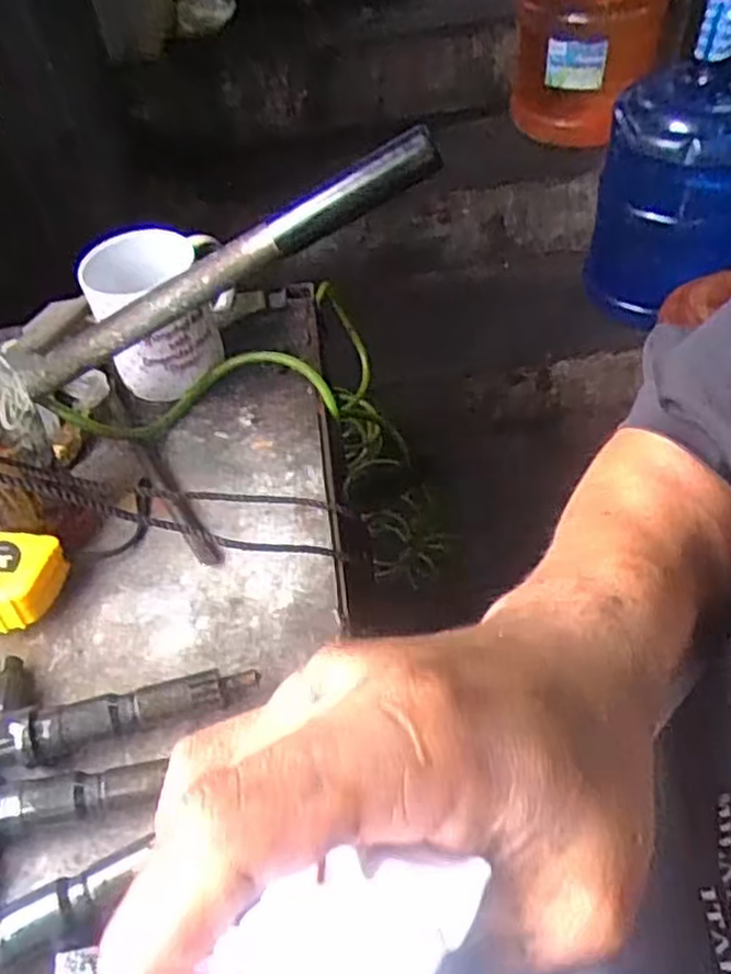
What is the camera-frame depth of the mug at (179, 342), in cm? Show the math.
Edge pixels: (157, 226), (157, 404)
Actual size across the view ≈ 13.2 cm
Size in the image = 404 − 226 = 178 px
Focal length ≈ 780 px
Depth = focal length × actual size ÷ size in the image = 780 × 13.2 ÷ 178 = 57.8 cm
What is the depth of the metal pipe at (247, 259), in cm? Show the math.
Edge pixels: (27, 390), (433, 143)
Actual size across the view ≈ 27.0 cm
Size in the image = √((433 − 27)² + (390 − 143)²) = 475 px
Depth = focal length × actual size ÷ size in the image = 780 × 27.0 ÷ 475 = 44.3 cm
